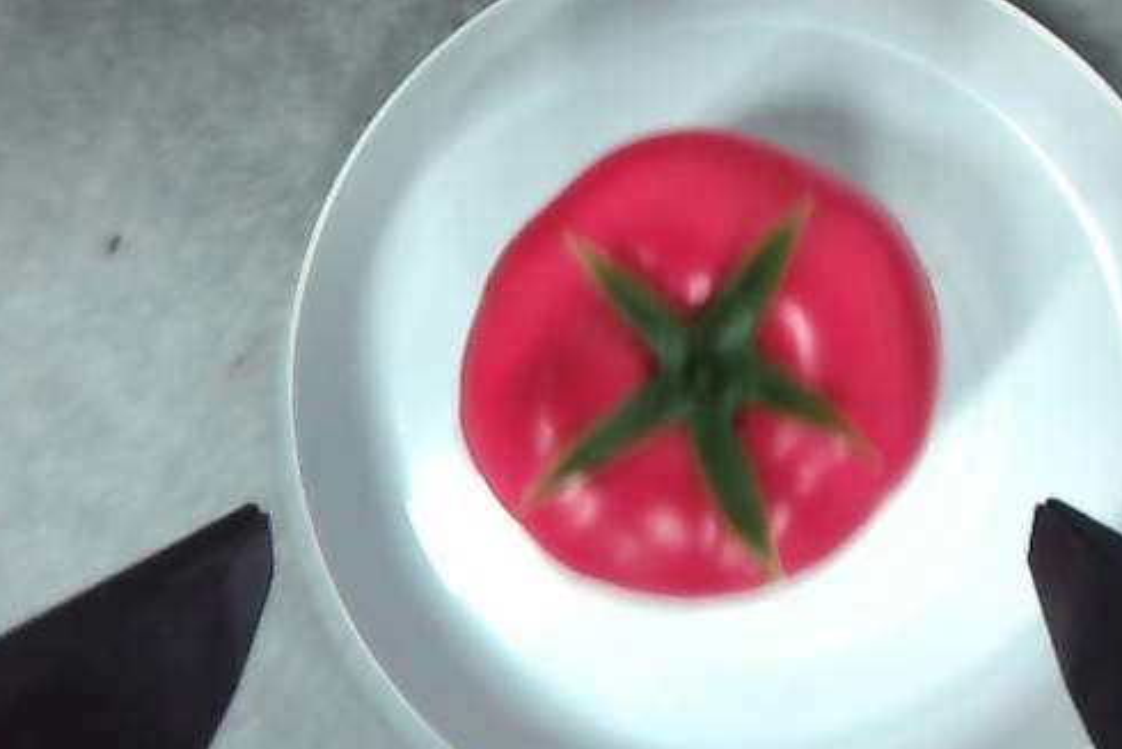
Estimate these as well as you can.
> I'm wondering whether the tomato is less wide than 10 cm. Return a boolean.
True
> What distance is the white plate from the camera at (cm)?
Around 21.4 cm
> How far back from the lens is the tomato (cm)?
Around 15.9 cm
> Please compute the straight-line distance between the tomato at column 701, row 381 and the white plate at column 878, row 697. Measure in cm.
Around 9.7 cm
